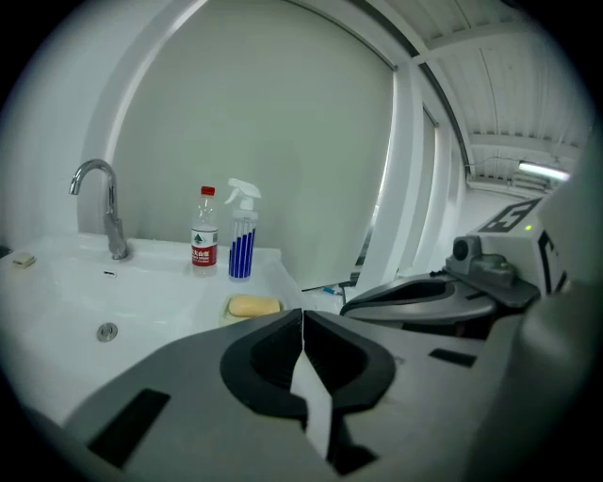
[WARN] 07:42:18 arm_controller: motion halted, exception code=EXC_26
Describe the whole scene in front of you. You are facing a white sink with a curved chrome faucet, and a plastic bottle and a spray bottle stand on its edge near a yellow bar in a dish. Your dark gripper fingers are in the foreground, with grey and white equipment to the right. Behind the sink is a large pale panel, and a lit lamp hangs under a white ceiling.
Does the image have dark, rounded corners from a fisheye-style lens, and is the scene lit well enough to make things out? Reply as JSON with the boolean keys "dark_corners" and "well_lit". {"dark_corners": true, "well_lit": true}
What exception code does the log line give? The log line gives the exception code EXC_26.
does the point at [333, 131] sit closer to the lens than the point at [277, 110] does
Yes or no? No.
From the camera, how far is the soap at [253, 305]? 24.7 centimeters.
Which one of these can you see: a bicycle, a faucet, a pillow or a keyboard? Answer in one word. Faucet
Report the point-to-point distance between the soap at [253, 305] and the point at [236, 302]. 3.5 centimeters.
